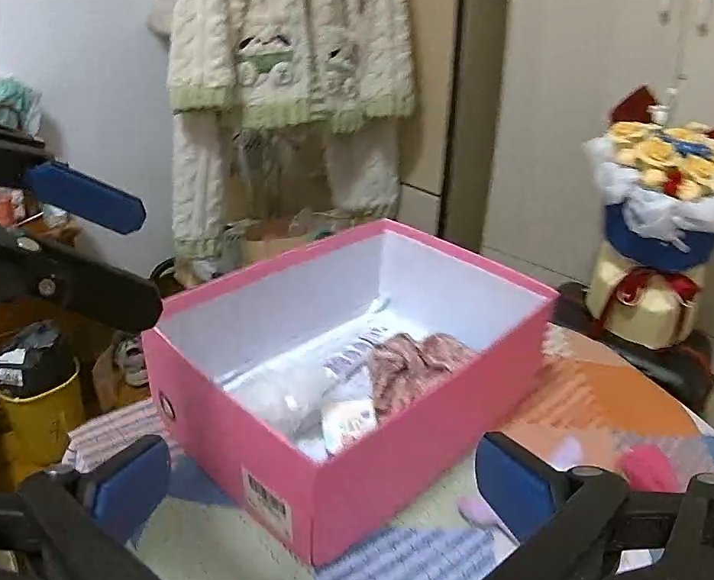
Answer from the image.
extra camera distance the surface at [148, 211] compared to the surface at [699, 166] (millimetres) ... 1033
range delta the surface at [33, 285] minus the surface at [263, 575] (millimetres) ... -191
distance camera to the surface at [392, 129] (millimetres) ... 1391
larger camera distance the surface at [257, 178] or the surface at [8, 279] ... surface at [257, 178]
